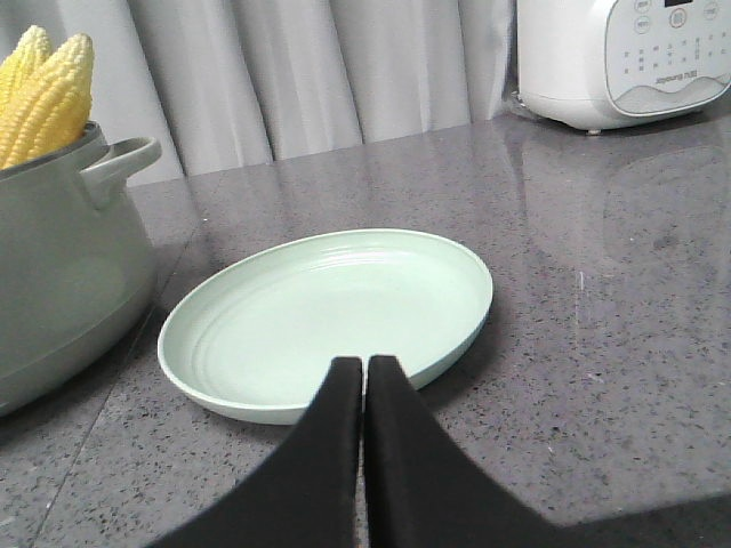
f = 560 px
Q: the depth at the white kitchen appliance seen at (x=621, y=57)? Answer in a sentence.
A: Its depth is about 58 cm.
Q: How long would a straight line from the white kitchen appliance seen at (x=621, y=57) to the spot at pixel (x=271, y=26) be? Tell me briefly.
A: 43 cm or so.
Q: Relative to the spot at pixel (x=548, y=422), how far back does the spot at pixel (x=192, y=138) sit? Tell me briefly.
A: 53 cm farther.
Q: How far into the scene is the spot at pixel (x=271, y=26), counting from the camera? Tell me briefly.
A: Roughly 74 cm from the viewpoint.
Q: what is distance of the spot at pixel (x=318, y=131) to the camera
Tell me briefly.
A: Roughly 80 cm from the viewpoint.
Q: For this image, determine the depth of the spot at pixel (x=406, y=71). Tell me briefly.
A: 78 cm, roughly.
